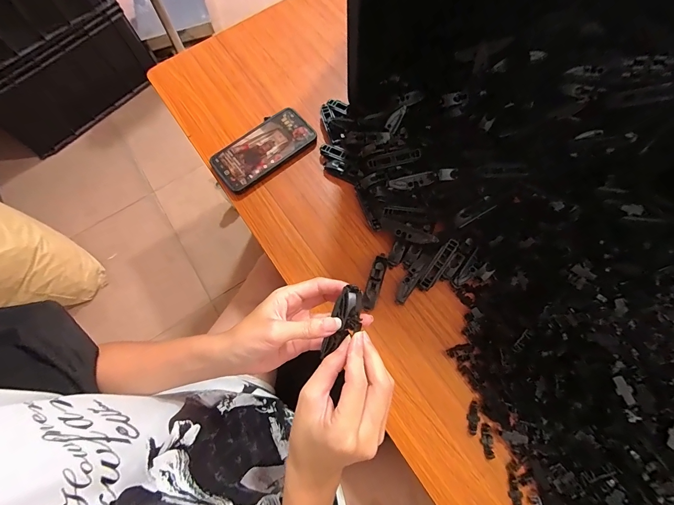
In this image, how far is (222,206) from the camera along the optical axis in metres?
1.21

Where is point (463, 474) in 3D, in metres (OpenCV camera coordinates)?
(0.139, 0.245, 0.358)

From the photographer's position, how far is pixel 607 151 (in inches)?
17.39

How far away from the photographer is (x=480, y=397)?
15.08 inches

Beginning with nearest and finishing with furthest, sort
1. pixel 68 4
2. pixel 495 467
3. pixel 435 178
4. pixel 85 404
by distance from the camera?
pixel 85 404 → pixel 495 467 → pixel 435 178 → pixel 68 4

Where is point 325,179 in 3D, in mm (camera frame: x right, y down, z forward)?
(-17, -112, 501)

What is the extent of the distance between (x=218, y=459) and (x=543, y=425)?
14.01 inches

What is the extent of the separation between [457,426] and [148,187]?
53.65 inches

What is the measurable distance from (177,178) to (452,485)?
1318 millimetres

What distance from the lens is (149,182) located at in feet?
4.20

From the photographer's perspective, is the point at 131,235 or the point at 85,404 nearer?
the point at 85,404

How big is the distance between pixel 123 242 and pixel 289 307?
116.8 cm

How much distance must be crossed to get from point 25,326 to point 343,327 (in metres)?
0.30

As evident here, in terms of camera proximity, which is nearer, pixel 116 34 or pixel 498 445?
pixel 498 445

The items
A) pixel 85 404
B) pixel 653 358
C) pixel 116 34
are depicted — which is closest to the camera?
pixel 85 404

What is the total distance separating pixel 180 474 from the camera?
30.1 cm

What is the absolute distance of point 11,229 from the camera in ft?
2.98

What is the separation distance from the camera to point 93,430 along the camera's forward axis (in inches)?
9.72

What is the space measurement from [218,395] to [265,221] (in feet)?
0.79

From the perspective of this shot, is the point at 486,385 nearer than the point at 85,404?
No

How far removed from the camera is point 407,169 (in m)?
0.46

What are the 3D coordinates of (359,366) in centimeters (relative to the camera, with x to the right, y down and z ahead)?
(1.8, 9.0, 25.5)

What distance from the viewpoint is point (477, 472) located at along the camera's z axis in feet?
1.18
